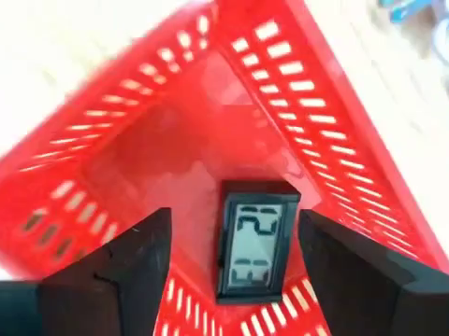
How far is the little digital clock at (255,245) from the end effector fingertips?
Something like 4.3cm.
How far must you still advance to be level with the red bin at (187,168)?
Roughly 4.2cm.
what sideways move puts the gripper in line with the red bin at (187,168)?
Best guess: 2.0cm left.
